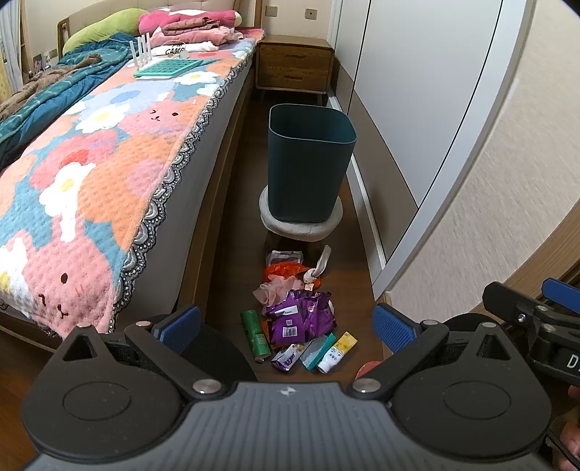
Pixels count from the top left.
Which is nearer to us in this shot, the bin at (x=310, y=163) or the surface at (x=455, y=340)? surface at (x=455, y=340)
Between the surface at (x=169, y=162) and the surface at (x=322, y=190), which is at greater depth? surface at (x=322, y=190)
Could you estimate how far the tubes at (x=335, y=353) is from the camera in cm? Leave out the unit. 73.0
Check: the surface at (x=203, y=87) nearer than 100 centimeters to camera? (yes/no) Yes
how far between the surface at (x=203, y=87) and the bin at (x=310, y=163)
[cm] Leave out the unit. 44.2
Between the surface at (x=390, y=229) and the surface at (x=262, y=166), what's closest to the camera? surface at (x=390, y=229)
